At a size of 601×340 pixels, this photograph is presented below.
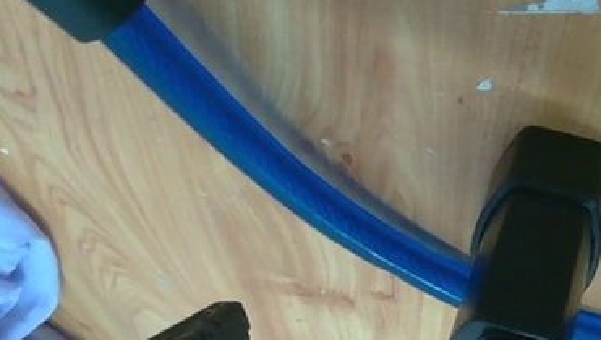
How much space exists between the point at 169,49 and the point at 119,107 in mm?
56

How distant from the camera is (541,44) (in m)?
0.128

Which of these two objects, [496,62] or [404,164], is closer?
[496,62]

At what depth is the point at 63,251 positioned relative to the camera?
329 millimetres

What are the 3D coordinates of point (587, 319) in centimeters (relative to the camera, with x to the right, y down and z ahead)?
(8.5, 4.4, 19.5)

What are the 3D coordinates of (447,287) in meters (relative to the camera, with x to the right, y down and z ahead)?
(0.042, 0.034, 0.196)

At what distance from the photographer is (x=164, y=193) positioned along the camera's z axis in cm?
24.4

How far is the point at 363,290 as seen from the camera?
245 millimetres

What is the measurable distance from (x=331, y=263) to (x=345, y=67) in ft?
0.316

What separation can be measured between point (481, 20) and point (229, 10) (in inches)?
2.21

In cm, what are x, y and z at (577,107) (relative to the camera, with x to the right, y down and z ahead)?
(5.6, -1.3, 13.6)

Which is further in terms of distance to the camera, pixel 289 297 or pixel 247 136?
pixel 289 297

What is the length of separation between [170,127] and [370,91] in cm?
7.0

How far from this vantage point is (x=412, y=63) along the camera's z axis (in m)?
0.147

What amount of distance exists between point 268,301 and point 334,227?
0.362 ft

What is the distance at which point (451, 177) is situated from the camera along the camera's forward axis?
172mm

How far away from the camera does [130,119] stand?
21.3 centimetres

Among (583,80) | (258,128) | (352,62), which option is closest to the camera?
(583,80)

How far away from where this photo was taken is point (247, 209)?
0.229m

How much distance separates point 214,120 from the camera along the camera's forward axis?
0.169 metres

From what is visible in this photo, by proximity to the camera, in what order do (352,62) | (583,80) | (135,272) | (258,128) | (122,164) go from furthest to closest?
(135,272)
(122,164)
(258,128)
(352,62)
(583,80)

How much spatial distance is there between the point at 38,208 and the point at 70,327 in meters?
0.165

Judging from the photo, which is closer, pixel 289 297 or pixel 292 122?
pixel 292 122
